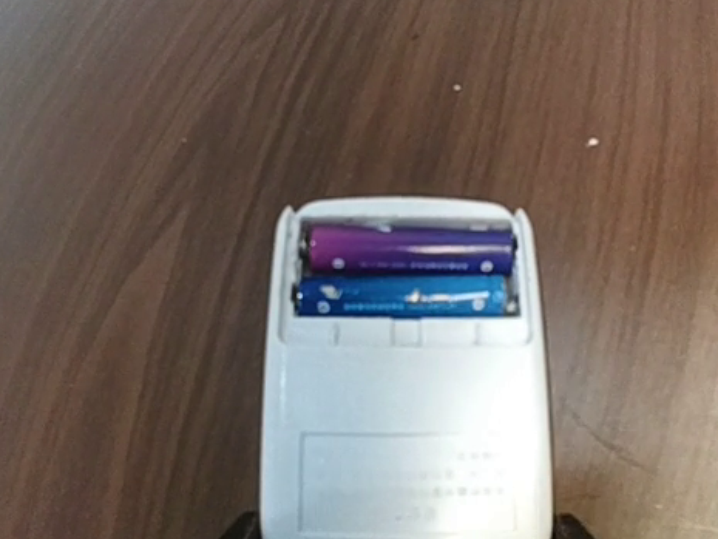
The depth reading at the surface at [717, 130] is 110mm.
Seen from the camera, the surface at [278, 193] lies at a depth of 148mm.
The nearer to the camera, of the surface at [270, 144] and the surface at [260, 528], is the surface at [260, 528].
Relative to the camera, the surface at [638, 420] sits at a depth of 95mm.
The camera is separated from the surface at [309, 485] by 85mm.
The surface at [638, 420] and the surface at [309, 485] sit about 68mm from each other.
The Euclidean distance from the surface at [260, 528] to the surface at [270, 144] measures 111mm.
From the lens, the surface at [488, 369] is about 91mm away.
